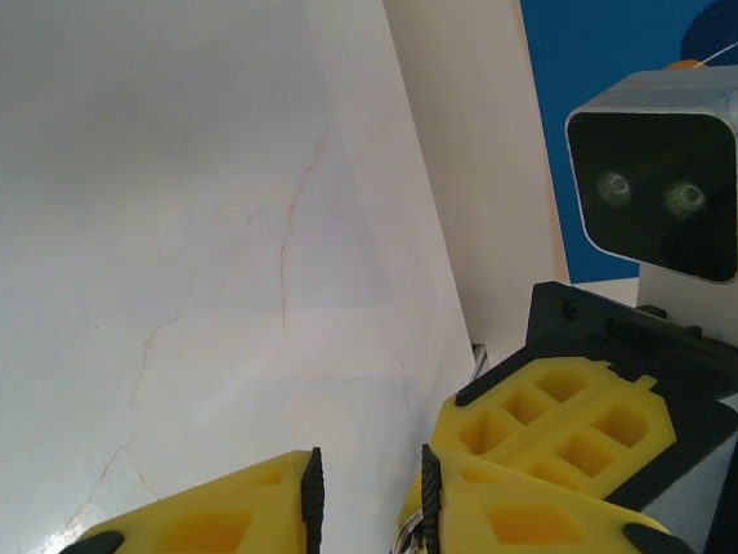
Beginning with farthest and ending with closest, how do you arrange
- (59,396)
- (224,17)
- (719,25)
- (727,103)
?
1. (719,25)
2. (224,17)
3. (59,396)
4. (727,103)

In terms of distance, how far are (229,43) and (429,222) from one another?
0.31 m

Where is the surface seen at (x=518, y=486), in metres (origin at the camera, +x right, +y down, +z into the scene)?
(0.022, 0.031, 0.074)

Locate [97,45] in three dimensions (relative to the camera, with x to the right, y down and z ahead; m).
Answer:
(-0.128, -0.109, 0.237)

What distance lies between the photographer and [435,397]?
533 mm

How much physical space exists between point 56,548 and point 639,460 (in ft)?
0.70

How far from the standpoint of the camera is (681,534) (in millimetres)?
102

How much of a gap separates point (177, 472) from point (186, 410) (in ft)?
0.10

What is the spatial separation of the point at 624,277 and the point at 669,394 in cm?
53.0

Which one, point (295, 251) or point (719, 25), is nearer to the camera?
point (295, 251)

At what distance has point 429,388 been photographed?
52.2 centimetres

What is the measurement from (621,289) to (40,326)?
58.3cm

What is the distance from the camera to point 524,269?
634 mm

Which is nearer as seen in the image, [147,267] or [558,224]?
[147,267]

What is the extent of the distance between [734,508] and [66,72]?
28.5 cm

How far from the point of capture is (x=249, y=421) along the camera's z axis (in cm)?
29.4

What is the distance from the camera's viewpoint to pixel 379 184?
0.47 metres

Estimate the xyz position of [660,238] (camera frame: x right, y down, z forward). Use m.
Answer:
(0.071, -0.009, 0.124)

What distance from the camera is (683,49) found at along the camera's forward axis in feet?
1.59

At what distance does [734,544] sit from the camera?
123mm

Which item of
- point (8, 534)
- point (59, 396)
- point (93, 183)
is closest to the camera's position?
point (8, 534)

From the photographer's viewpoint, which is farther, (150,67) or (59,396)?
(150,67)

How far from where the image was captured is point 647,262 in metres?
0.13
